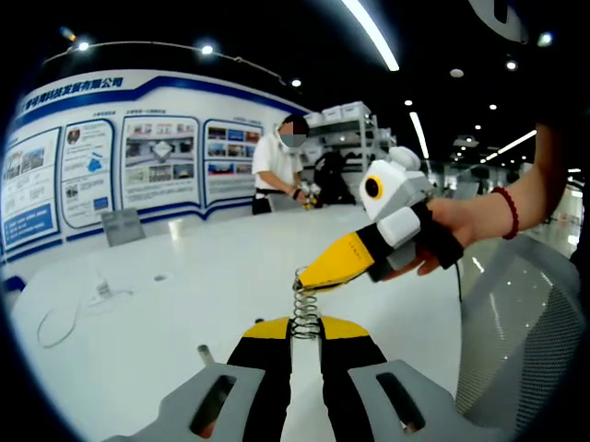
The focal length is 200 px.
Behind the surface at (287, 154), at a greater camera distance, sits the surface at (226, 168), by 73 centimeters.
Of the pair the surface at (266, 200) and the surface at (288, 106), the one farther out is the surface at (288, 106).
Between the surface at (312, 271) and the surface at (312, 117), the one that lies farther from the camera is the surface at (312, 117).
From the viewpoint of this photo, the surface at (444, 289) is 31 centimeters away.
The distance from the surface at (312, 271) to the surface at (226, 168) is 254 centimeters.
